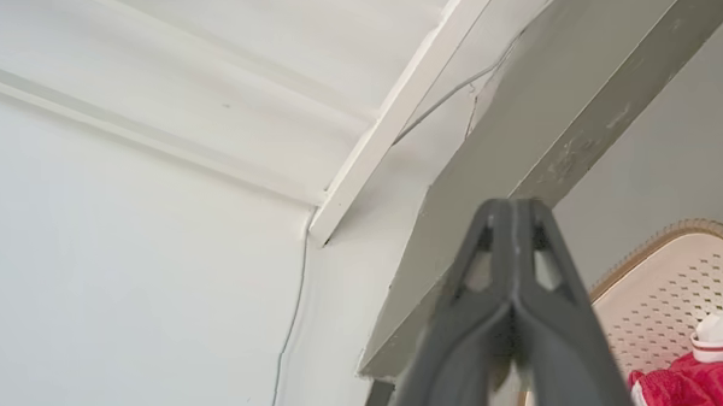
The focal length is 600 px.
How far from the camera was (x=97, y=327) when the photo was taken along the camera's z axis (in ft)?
3.10

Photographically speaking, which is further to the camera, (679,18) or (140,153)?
(140,153)

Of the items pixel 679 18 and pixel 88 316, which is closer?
pixel 679 18

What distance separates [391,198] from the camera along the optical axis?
107.1 cm

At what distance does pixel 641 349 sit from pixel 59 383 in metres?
0.80

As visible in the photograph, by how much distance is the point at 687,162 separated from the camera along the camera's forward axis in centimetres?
58.8

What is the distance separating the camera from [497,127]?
90.2cm

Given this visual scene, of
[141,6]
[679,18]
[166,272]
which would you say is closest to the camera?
[679,18]

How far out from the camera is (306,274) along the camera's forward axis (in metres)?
1.03

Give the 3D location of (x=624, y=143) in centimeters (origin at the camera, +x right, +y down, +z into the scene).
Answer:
(33.1, -7.4, 69.8)

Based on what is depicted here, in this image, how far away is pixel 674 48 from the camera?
0.63 meters

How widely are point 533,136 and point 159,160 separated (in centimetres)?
55.5

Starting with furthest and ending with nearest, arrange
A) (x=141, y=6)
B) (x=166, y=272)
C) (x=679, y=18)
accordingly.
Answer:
1. (x=166, y=272)
2. (x=141, y=6)
3. (x=679, y=18)

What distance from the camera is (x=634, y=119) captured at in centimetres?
69.1

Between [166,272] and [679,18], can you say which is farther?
[166,272]

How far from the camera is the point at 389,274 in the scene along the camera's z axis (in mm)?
1077

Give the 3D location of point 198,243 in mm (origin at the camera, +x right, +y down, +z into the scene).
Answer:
(-241, 60, 980)

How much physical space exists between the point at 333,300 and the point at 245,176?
0.26m

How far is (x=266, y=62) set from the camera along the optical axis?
2.734 ft

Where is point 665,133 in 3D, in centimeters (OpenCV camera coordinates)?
(35.3, -8.1, 63.2)

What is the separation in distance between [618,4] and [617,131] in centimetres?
16.6

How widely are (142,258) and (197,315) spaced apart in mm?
116

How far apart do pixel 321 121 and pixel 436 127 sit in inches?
8.27
